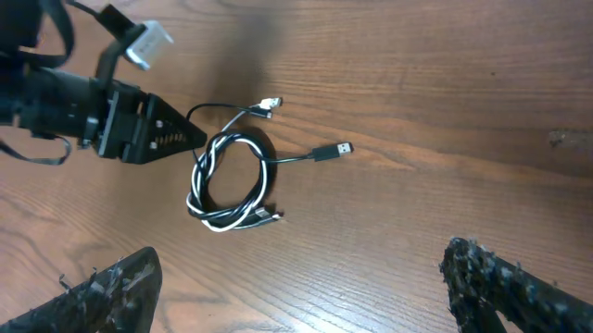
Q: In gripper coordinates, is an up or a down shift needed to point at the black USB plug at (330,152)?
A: Move down.
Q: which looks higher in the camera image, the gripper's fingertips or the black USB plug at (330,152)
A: The black USB plug at (330,152) is higher in the camera image.
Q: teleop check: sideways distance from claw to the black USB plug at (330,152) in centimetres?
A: It comes to 4 centimeters right.
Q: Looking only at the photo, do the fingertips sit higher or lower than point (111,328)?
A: The fingertips are higher in the photo.
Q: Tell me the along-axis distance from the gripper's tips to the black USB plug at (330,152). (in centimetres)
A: Still 23 centimeters.
